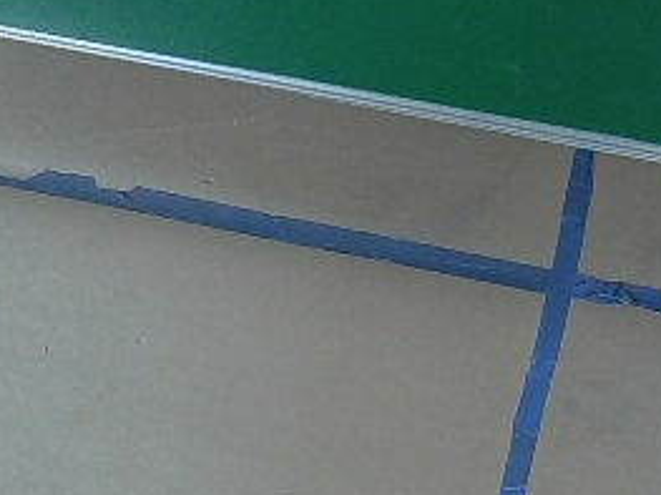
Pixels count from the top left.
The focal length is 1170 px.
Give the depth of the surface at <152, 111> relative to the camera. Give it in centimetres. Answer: Roughly 47.1 centimetres.
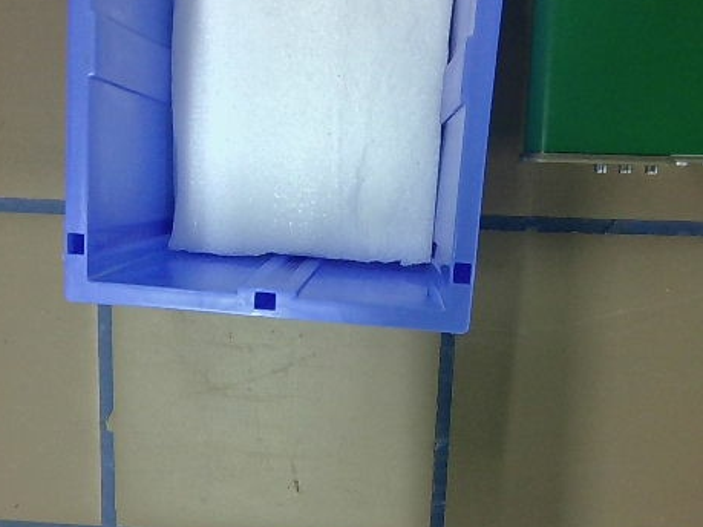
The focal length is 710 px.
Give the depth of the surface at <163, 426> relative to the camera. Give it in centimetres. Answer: Roughly 50.3 centimetres.
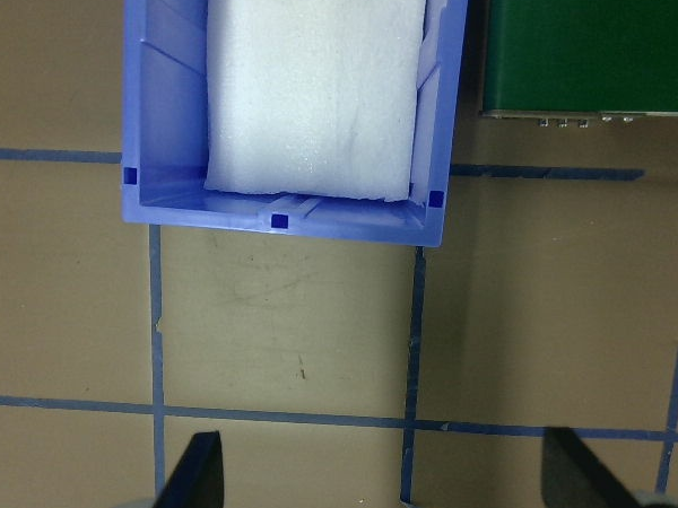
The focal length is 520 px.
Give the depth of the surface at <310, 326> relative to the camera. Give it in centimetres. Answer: Roughly 48.1 centimetres.
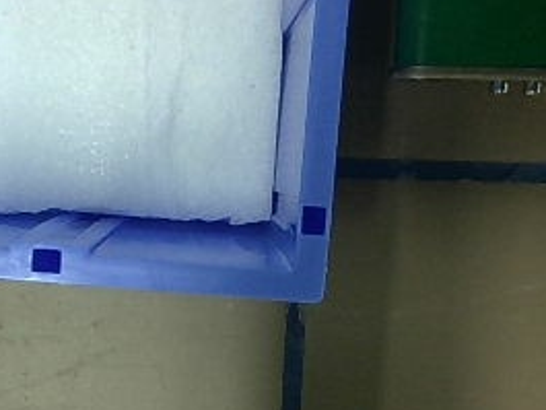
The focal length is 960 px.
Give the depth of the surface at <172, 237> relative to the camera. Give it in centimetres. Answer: Roughly 41.3 centimetres.
